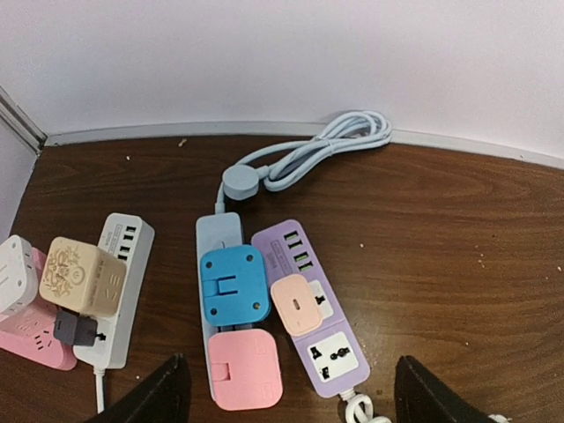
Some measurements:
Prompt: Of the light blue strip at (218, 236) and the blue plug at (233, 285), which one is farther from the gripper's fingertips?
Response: light blue strip

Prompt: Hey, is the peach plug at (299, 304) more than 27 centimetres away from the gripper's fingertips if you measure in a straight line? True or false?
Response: False.

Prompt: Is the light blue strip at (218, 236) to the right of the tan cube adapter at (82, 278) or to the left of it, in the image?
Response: right

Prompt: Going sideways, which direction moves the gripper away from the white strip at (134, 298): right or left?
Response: right

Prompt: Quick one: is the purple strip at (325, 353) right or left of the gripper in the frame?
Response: right

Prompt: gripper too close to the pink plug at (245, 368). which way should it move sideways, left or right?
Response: right

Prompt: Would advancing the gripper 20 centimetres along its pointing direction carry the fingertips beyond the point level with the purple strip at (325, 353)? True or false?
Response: True.

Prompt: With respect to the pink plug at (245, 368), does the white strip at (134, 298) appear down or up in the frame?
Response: up

